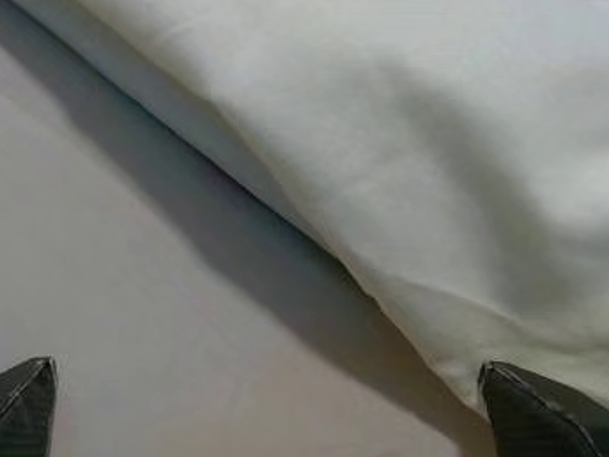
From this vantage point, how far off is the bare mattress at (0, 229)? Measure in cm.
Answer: 12.4 centimetres.
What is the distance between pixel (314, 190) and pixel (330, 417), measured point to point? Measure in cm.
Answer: 3.8 centimetres.
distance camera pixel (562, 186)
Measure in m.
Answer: 0.108 metres.
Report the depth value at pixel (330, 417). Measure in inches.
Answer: 4.7 inches.
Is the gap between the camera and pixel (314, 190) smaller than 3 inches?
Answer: No.
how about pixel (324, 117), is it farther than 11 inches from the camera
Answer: No.
